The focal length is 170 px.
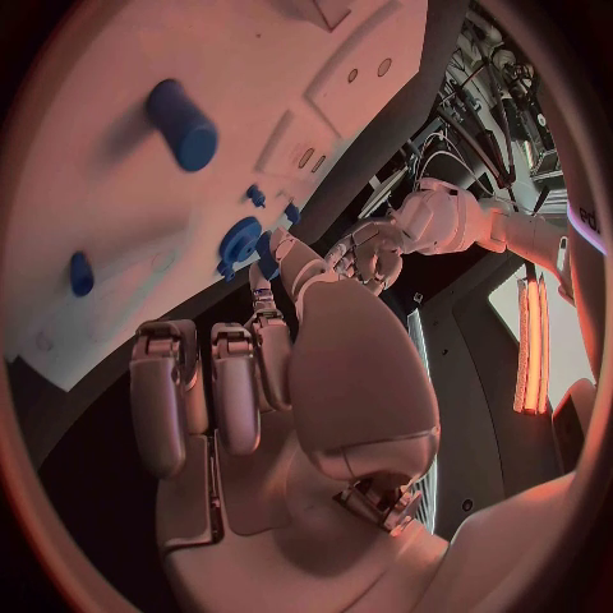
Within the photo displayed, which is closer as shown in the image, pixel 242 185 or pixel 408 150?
pixel 242 185

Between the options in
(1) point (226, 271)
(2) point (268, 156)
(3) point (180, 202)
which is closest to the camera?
(3) point (180, 202)

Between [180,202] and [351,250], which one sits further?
[351,250]

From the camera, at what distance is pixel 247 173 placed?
0.130m

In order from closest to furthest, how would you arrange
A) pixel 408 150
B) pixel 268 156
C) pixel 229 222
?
pixel 268 156, pixel 229 222, pixel 408 150

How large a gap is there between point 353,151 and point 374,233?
0.138 meters

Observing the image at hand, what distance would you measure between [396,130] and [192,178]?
1.489ft

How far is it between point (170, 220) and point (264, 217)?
14.2cm

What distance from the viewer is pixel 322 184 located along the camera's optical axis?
0.928 feet

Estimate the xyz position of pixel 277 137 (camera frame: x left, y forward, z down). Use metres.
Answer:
(0.020, 0.115, -0.111)

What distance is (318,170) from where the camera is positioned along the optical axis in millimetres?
208

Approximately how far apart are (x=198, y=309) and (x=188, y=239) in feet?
0.577

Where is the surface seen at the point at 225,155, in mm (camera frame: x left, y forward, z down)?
(55, 98, -87)

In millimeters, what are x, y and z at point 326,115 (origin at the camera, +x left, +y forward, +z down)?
(-23, 122, -142)

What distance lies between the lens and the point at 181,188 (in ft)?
0.291

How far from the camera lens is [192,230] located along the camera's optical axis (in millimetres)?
128

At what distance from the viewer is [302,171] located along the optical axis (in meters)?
0.181

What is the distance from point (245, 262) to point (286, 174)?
165mm

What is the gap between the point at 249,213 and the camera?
186 millimetres

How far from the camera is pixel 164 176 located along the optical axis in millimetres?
71

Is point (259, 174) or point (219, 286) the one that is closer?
point (259, 174)

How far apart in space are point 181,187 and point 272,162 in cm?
8.1

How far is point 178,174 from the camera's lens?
7.8cm
